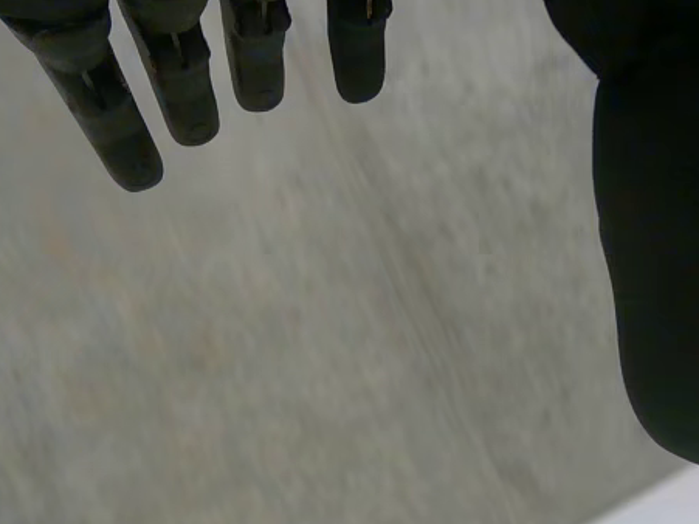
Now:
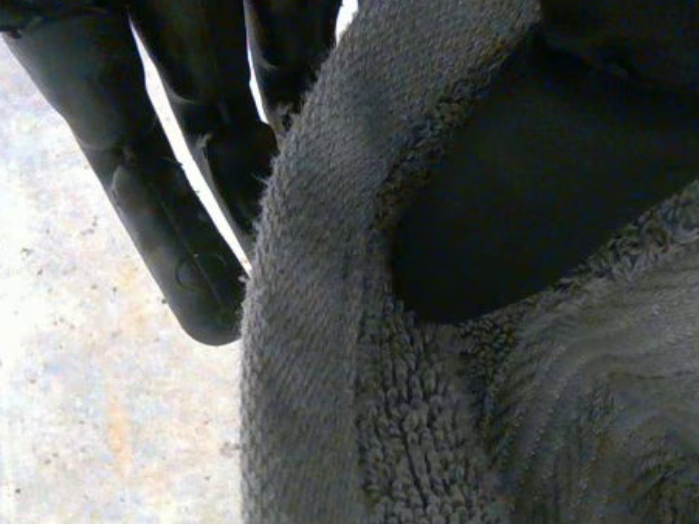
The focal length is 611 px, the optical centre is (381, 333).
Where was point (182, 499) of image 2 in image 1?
[133, 289]
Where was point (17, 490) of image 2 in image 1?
out of view
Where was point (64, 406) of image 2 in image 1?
out of view
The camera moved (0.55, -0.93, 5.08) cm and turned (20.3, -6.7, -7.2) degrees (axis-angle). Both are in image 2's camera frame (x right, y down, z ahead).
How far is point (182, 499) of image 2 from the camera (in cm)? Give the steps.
In image 1: (133, 289)
Lens distortion: small
Without the rotation = (133, 289) rotated by (-20.3, 6.7, 7.2) degrees = (201, 481)
Parallax in x = 201 - 182 = 19 px
Pixels from centre = 201 - 381 = -180 px
Depth = (focal length * move right - pixels from centre * move ahead) / parallax = (611 * 0.55 - (-180) * 5.08) / 19 = (336.05 - (-914.4)) / 19 = 1250.45 / 19 = 65.8 cm
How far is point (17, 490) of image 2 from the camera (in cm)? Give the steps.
In image 1: out of view, so can't triangulate
Estimated depth ~ 64.3 cm
